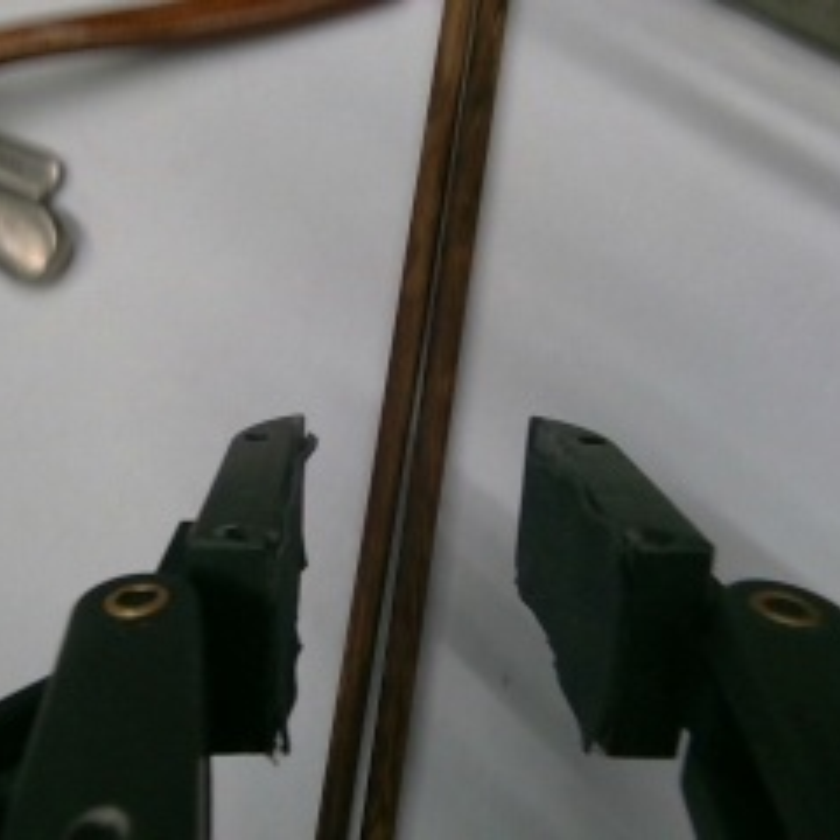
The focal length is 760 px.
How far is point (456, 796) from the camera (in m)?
0.127
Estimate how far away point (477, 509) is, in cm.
14.1
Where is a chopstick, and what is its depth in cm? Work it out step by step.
Location: (407, 463)
Edge pixels: (383, 415), (445, 424)
Span in the image = √((445 - 383)² + (424 - 415)²) = 63 px
Physical span ≈ 1.2 cm
Distance from the camera = focal length × physical span / span in the image = 760 × 1.2 / 63 = 14.5 cm
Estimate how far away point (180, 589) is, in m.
0.073
